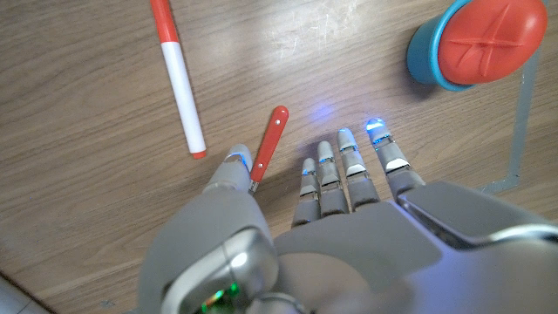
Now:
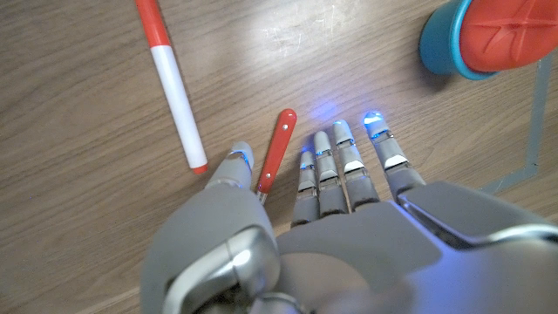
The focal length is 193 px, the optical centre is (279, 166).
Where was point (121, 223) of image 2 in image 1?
[126, 199]
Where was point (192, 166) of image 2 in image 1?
[192, 151]
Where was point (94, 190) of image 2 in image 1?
[104, 166]
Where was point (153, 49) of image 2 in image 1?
[163, 44]
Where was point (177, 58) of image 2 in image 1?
[184, 53]
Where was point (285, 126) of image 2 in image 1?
[278, 121]
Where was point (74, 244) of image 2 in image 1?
[83, 214]
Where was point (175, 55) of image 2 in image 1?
[182, 51]
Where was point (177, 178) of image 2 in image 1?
[178, 161]
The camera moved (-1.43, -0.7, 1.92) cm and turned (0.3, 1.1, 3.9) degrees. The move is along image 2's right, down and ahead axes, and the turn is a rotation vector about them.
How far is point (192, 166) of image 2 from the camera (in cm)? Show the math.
Match in image 1: (192, 151)
Lens distortion: small
With the camera's turn undone = (192, 151) rotated by (-0.3, -1.1, -3.9) degrees = (187, 158)
Shift in y = 158 - 166 = -8 px, too small to triangulate
Estimated depth ≈ 18.5 cm
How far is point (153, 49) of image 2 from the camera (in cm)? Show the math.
Match in image 1: (163, 44)
Lens distortion: small, but non-square pixels can throw off triangulation
Estimated depth ≈ 15.6 cm
